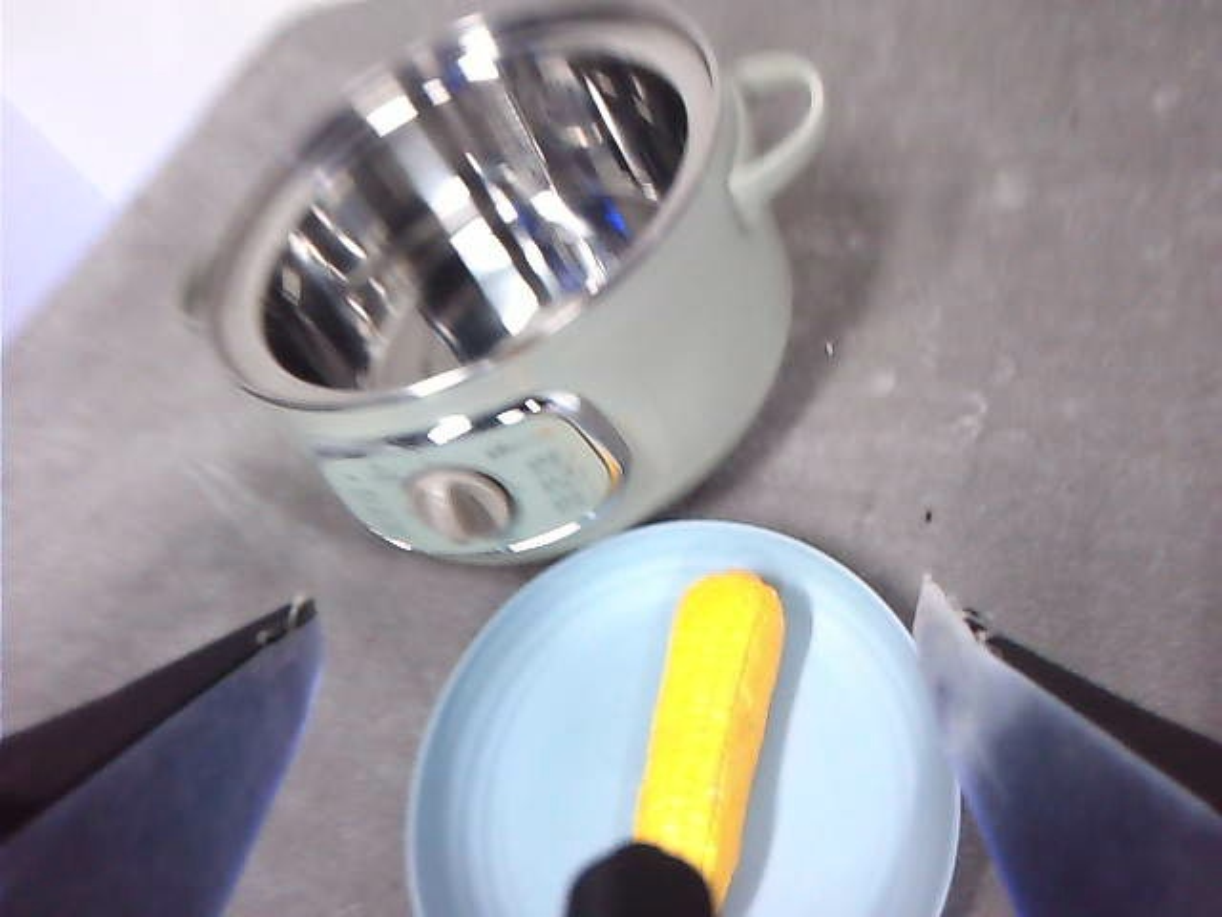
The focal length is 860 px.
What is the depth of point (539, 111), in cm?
43.2
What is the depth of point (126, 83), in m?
1.116
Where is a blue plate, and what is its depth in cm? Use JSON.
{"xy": [531, 753], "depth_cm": 34.3}
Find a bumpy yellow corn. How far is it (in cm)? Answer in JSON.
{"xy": [728, 631], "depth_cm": 30.8}
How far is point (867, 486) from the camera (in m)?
0.365
